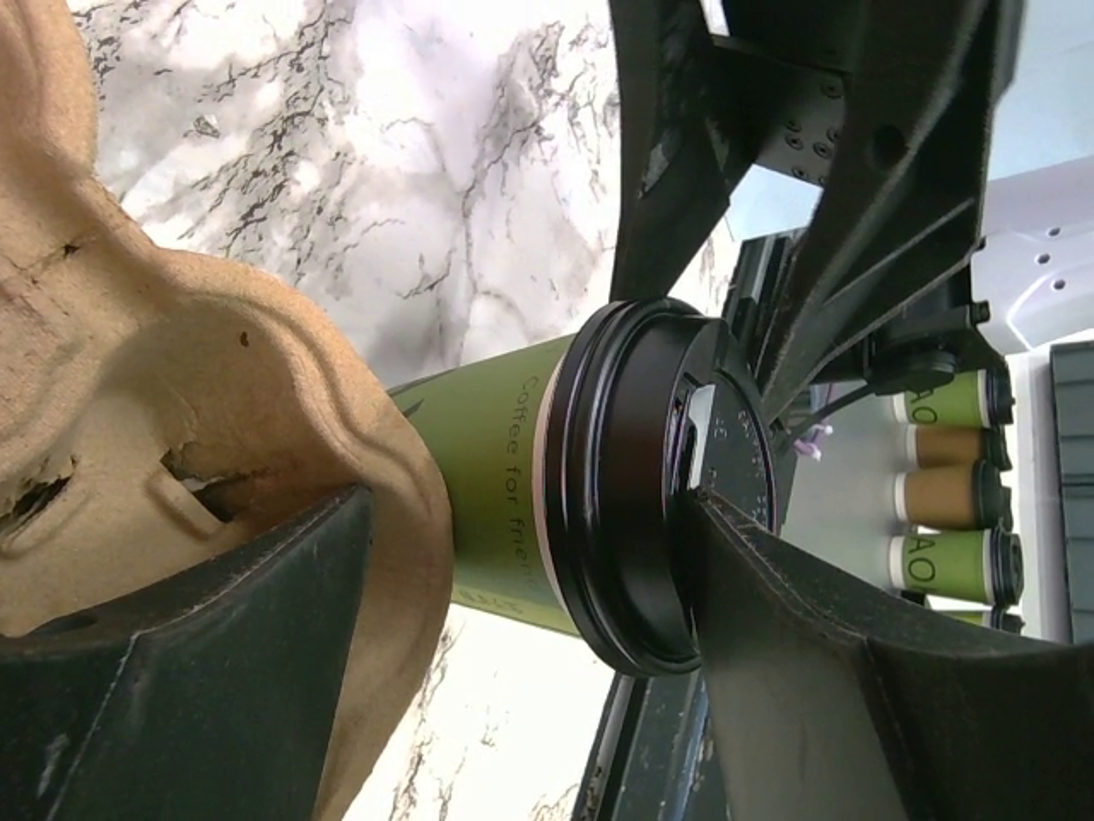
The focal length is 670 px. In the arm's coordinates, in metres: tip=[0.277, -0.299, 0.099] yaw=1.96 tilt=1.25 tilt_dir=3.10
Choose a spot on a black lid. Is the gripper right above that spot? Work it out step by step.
Black lid: at (621, 448)
Spot straight below the gripper: (523, 502)
Gap right in the image ≈ -0.002 m
Gap up in the image ≈ 0.009 m
Image right, in the arm's axes = (cos(yaw), sin(yaw)) = (cos(1.96), sin(1.96)) = (-0.379, 0.925)
Image up, in the arm's axes = (-sin(yaw), cos(yaw)) = (-0.925, -0.379)
Move = gap right * image right + gap up * image up = -0.002 * (-0.379, 0.925) + 0.009 * (-0.925, -0.379) = (-0.008, -0.005) m
Goal = tip + move = (0.277, -0.299) + (-0.008, -0.005) = (0.269, -0.304) m
Distance to move = sqrt((-0.008)^2 + (-0.005)^2) = 0.009 m
Lined up (within 0.02 m)? 0.009 < 0.02, so yes
